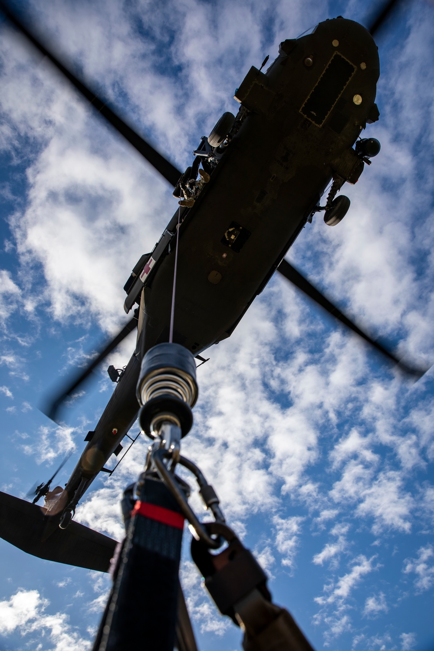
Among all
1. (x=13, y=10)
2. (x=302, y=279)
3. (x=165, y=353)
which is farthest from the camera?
(x=302, y=279)

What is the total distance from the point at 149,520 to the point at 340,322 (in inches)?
345

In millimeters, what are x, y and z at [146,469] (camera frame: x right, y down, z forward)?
(-330, 671, 1777)

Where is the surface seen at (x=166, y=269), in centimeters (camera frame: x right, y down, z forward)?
(-102, -113, 768)

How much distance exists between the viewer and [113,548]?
33.4ft

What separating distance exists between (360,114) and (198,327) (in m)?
5.15

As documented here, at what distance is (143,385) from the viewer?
2094mm

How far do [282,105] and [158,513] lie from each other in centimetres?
763

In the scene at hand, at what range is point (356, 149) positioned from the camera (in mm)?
7730

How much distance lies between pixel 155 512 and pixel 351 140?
7977 mm

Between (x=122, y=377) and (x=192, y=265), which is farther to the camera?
(x=122, y=377)

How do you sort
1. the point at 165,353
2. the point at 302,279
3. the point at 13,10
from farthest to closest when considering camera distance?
1. the point at 302,279
2. the point at 13,10
3. the point at 165,353

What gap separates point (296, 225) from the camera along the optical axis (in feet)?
25.8

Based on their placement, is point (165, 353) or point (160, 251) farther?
point (160, 251)

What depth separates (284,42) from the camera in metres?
7.13

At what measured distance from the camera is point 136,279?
8609 millimetres

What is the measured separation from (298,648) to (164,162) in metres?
8.80

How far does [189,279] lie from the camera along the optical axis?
24.7 feet

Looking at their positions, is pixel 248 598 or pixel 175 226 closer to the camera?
pixel 248 598

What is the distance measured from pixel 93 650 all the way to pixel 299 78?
27.4 feet

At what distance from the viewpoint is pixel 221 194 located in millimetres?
7395

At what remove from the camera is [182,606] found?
5.39 ft

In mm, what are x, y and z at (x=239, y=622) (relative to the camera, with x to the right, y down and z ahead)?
(88, 1143, 1473)
